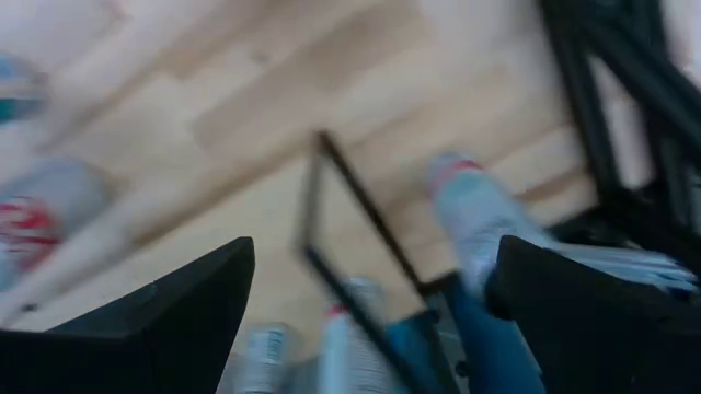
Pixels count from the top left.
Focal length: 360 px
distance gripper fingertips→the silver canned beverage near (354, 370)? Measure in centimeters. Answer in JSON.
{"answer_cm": 18.3}
